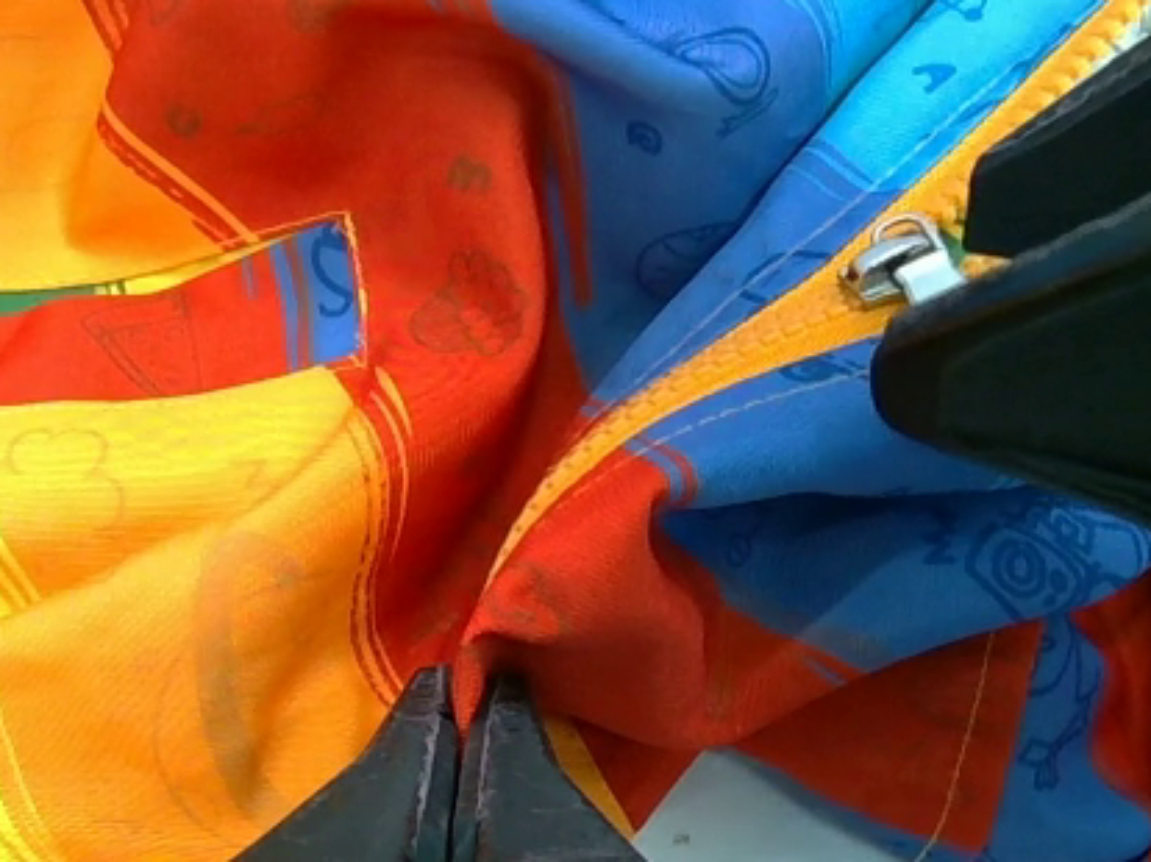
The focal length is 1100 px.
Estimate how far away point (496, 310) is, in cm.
16.2
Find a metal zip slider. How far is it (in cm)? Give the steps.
Pixel: (904, 262)
Endpoints: (847, 290), (944, 242)
Size in the image = √((944 − 847)² + (290 − 242)²) = 108 px
True size ≈ 1.5 cm
Distance from the camera = focal length × true size / size in the image = 1100 × 1.5 / 108 = 15.3 cm
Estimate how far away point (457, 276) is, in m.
0.164
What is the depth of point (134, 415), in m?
0.162
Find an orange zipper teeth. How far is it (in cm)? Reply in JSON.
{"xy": [810, 318], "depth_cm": 15.0}
